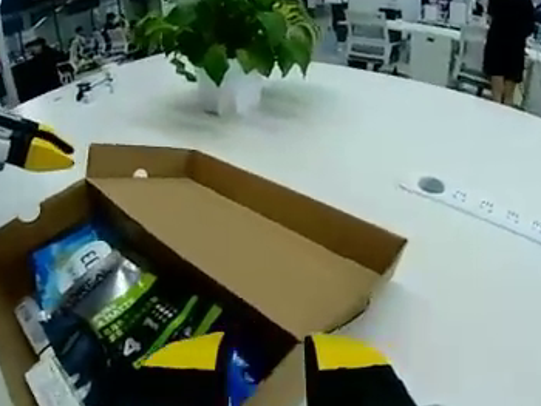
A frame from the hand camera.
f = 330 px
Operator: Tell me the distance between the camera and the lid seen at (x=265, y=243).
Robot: 29.1 cm
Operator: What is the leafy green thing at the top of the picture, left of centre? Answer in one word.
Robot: Plant
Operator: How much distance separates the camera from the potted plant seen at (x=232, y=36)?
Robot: 55.1 cm
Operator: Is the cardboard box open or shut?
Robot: The cardboard box is open.
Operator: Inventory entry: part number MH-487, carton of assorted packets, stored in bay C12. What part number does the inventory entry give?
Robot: MH-487
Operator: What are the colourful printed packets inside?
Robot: A cardboard box
